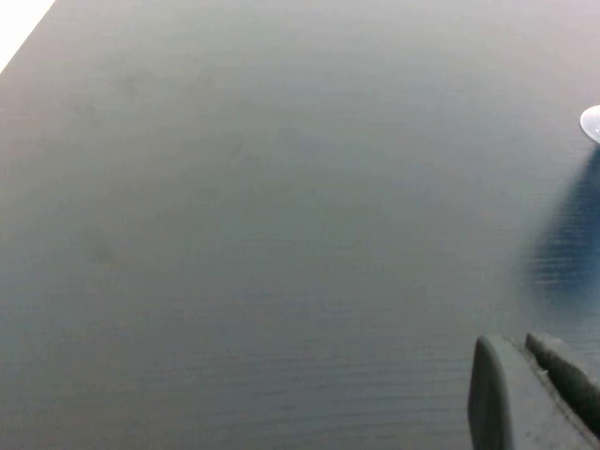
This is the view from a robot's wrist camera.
[request] Depth reading at the spot at pixel (x=308, y=384)? Report lengths in centimeters. Just the number.
[reply] 17.5
[request] depth of the spot at pixel (x=176, y=133)
Report lengths in centimeters. Just the number.
[reply] 28.8
[request] Estimate the camera's range to the spot at pixel (x=174, y=144). Report lengths in centimeters. Just the number.
[reply] 27.9
